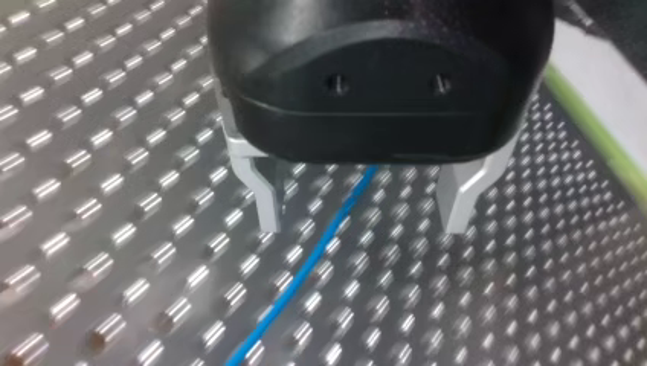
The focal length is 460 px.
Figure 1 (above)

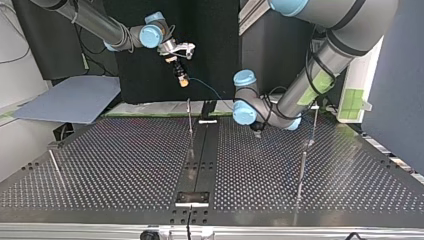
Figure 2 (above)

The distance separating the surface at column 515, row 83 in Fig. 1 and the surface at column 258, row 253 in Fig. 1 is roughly 12.2cm.
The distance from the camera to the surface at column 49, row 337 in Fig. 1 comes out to 13.0cm.
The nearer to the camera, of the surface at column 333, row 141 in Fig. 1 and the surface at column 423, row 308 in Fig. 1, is the surface at column 333, row 141 in Fig. 1.
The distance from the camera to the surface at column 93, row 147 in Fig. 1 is 16.9cm.
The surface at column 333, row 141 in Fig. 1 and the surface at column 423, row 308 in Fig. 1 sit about 13.6cm from each other.
